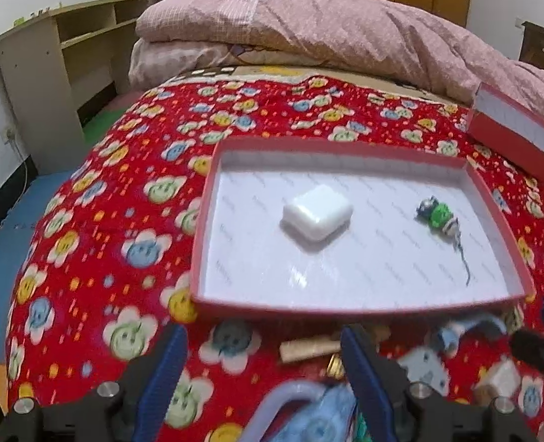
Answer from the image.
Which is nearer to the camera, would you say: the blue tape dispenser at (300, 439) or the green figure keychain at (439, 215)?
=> The blue tape dispenser.
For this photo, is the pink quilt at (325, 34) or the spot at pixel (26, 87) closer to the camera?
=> The pink quilt at (325, 34).
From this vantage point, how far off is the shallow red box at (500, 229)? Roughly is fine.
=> About 24 centimetres.
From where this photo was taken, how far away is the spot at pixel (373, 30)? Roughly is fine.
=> About 64 centimetres.
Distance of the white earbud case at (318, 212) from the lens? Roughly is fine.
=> About 24 centimetres.
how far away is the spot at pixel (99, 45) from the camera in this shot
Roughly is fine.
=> About 150 centimetres.
